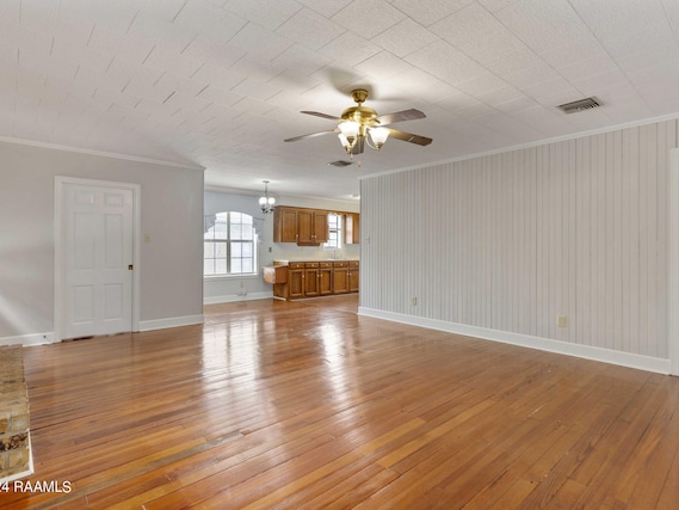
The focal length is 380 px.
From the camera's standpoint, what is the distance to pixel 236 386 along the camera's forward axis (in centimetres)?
321

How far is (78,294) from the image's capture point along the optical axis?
16.2 feet

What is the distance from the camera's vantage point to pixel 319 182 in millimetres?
7131

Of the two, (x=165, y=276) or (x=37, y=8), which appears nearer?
(x=37, y=8)

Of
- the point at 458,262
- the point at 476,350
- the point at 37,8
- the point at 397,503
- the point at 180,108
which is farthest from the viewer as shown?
the point at 458,262

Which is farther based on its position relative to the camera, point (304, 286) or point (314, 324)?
point (304, 286)

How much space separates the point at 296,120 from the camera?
3.71 m

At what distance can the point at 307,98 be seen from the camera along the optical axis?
318 cm

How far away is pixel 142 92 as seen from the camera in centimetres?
311

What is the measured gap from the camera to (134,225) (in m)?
5.33

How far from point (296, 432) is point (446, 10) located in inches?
102

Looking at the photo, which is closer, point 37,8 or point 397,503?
point 397,503

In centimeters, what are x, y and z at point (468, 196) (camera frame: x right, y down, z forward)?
(175, -79, 511)

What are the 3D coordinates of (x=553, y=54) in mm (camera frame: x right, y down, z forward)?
(1387, -1300, 2440)

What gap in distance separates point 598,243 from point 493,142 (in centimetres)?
158

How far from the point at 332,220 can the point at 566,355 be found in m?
6.58

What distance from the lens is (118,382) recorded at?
3.32m

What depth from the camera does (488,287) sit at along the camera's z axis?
4886 millimetres

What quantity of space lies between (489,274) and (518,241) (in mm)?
547

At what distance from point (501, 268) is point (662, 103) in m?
2.26

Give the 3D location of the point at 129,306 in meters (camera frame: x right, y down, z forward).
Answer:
(-2.89, 0.71, 5.31)

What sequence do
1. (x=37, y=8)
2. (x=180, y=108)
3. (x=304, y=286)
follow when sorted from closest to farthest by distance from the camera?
(x=37, y=8), (x=180, y=108), (x=304, y=286)

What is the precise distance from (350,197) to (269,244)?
235cm
